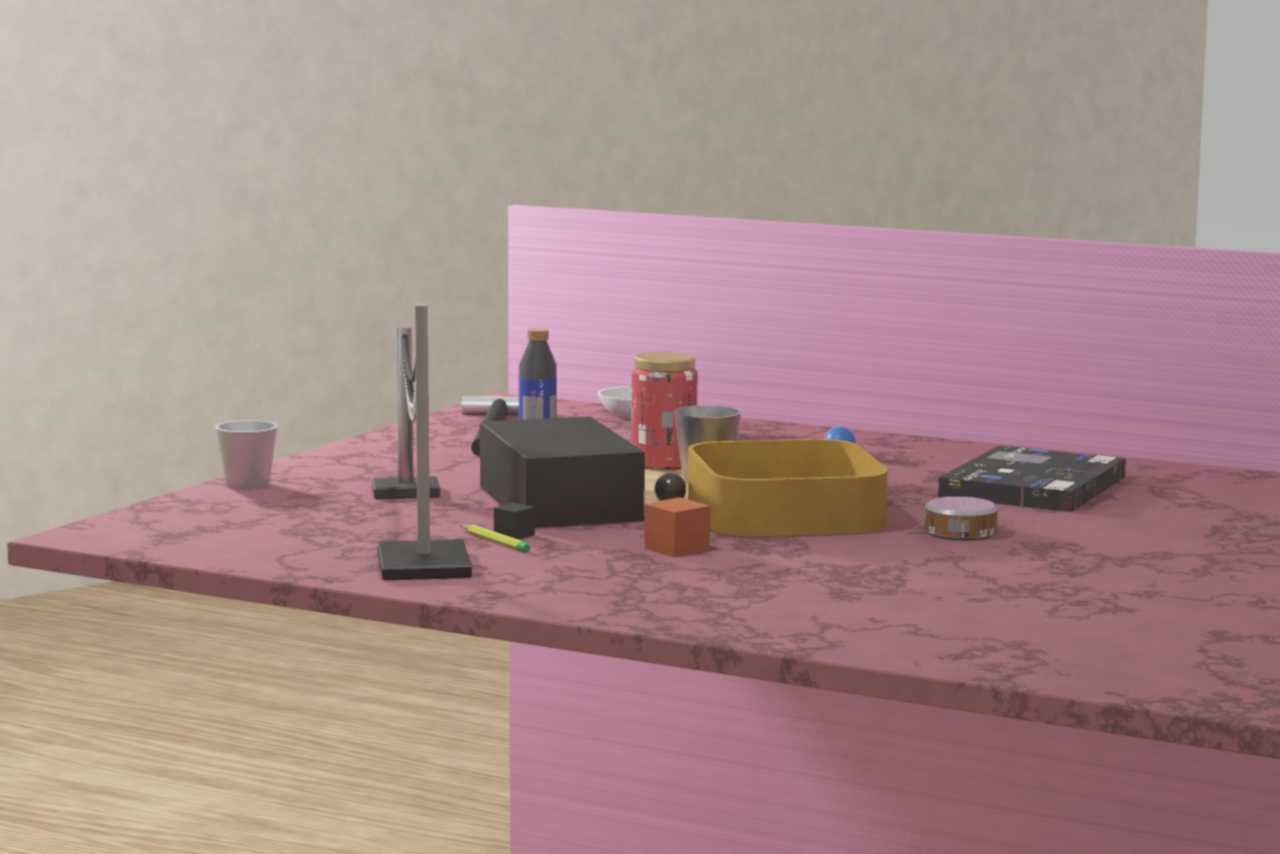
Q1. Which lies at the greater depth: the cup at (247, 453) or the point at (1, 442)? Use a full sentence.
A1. Of the cup at (247, 453) and the point at (1, 442), the one sitting further away is the point at (1, 442).

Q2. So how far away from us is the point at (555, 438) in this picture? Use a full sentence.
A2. Along the camera's viewing axis, the point at (555, 438) is 9.9 ft out.

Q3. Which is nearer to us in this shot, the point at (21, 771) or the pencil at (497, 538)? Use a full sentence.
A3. Of the point at (21, 771) and the pencil at (497, 538), the camera is closer to the pencil at (497, 538).

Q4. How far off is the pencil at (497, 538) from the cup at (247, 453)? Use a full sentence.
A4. Going straight from the cup at (247, 453) to the pencil at (497, 538) covers 1.4 ft.

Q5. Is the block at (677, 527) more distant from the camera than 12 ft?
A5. No

